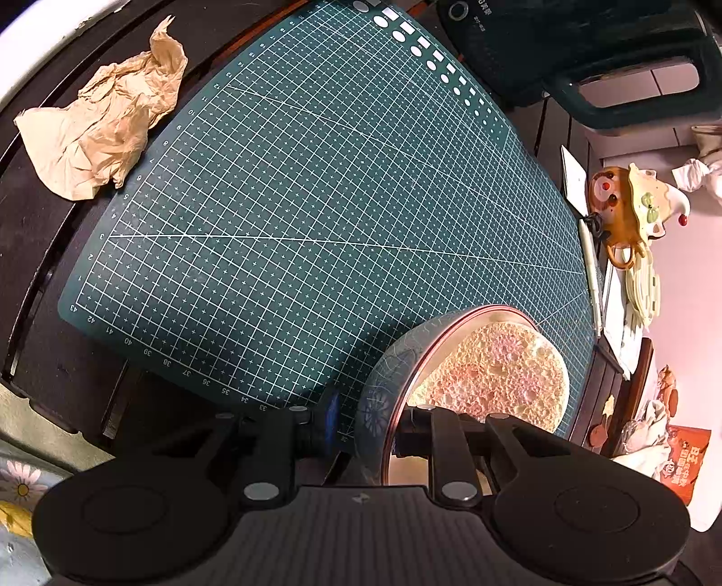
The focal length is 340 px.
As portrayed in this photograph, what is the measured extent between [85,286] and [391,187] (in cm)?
16.6

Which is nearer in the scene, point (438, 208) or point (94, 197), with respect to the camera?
point (94, 197)

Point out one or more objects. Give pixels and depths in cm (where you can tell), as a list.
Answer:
- green cutting mat (316, 203): 15.9 cm
- crumpled brown paper (104, 121)
- dark green appliance (586, 54)
- round bowl (383, 379): 12.7 cm

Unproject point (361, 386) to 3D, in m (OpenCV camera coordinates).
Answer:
(0.000, 0.038, 0.178)

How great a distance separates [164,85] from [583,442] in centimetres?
54.4

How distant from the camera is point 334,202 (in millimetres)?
164

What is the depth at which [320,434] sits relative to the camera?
0.313 feet

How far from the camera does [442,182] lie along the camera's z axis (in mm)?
203

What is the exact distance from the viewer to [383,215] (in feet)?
0.59

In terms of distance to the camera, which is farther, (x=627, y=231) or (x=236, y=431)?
(x=627, y=231)

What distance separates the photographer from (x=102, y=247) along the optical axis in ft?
0.35

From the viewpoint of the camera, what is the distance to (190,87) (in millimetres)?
123

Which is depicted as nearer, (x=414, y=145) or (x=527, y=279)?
(x=414, y=145)

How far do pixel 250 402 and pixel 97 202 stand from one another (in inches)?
4.59

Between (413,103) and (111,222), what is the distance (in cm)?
19.0

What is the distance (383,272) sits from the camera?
0.18m

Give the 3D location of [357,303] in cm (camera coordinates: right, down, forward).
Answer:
(-0.2, -0.6, 17.4)

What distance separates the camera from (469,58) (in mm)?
218
